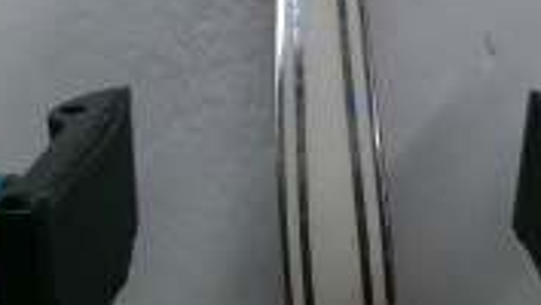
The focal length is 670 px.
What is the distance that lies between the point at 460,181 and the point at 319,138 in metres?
0.029

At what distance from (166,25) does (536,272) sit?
82 mm

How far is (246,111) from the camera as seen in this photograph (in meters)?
0.125

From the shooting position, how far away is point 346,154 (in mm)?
112

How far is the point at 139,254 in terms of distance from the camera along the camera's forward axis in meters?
0.129

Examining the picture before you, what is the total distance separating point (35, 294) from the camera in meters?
0.070

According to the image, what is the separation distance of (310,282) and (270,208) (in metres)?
0.019

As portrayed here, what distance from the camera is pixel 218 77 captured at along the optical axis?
12.5cm

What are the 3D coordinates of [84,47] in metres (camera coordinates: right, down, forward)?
(-0.036, -0.021, 0.127)

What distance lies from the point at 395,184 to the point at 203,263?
0.039 meters

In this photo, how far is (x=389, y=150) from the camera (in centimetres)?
12.3

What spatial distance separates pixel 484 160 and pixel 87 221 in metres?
0.073

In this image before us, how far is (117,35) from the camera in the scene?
0.126 meters

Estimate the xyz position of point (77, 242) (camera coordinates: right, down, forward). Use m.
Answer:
(-0.022, 0.010, 0.078)

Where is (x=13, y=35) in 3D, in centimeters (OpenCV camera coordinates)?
(-5.1, -2.3, 12.8)

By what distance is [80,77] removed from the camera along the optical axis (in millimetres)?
128

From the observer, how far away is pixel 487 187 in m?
0.121
